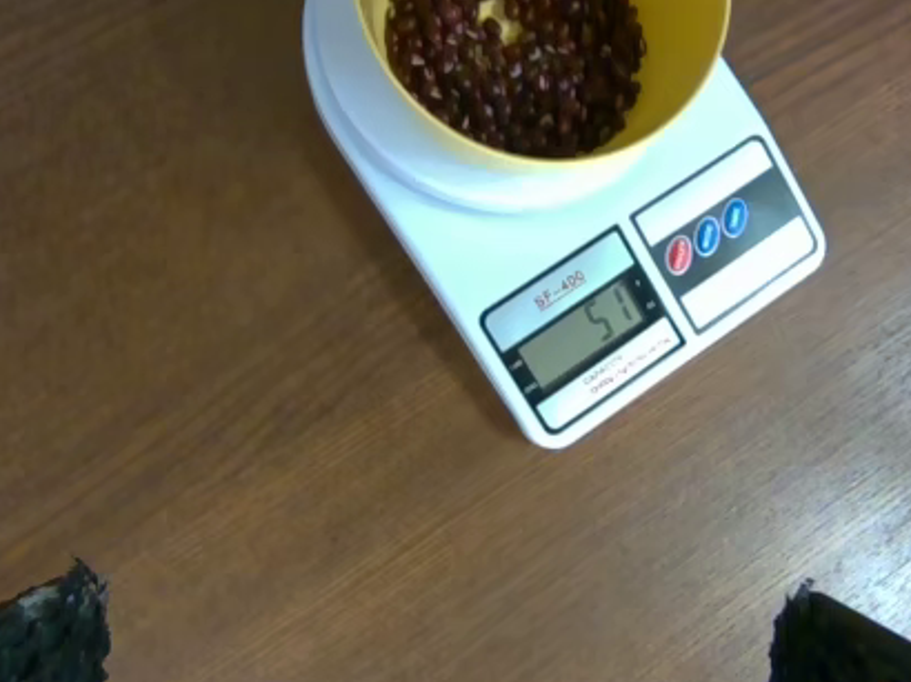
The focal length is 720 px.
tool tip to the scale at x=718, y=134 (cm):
25.9
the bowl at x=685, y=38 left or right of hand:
right
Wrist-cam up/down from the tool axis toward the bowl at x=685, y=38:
up
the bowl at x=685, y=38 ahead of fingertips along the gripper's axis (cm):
20.1
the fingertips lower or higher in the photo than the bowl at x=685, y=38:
lower
